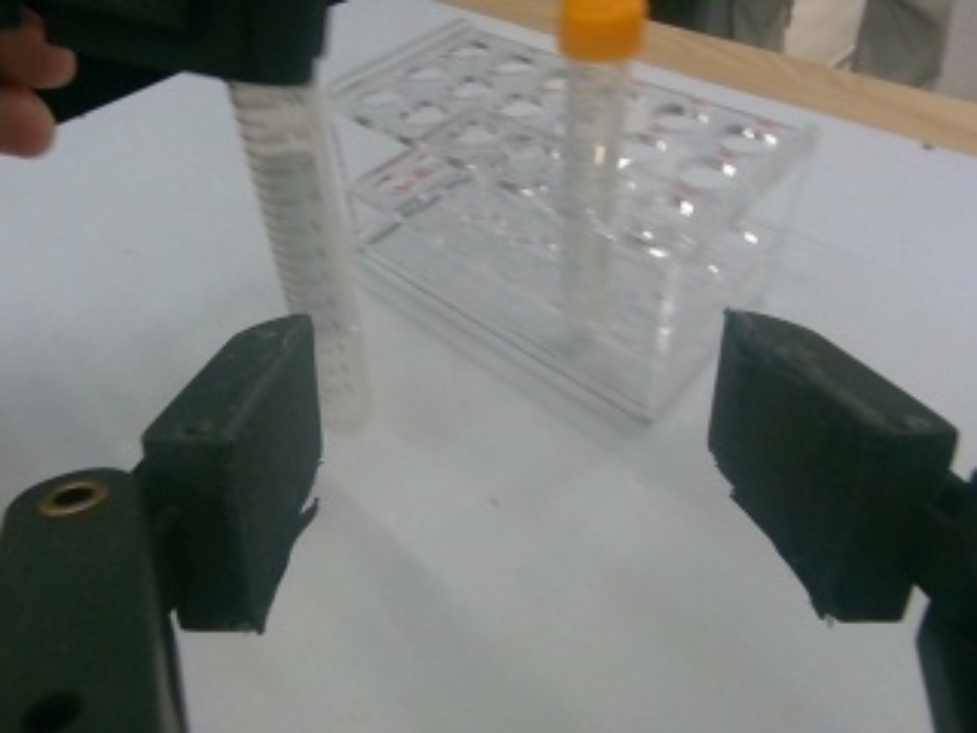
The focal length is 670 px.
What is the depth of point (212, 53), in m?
0.103
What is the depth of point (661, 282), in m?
0.184
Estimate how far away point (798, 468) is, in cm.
8.2
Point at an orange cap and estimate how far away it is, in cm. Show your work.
Pixel: (602, 44)
Edge pixels: (560, 30), (642, 30)
Size in the image = 642 - 560 = 82 px
Physical size ≈ 2.0 cm
Depth = focal length · physical size / size in the image = 670 · 2.0 / 82 = 16.3 cm
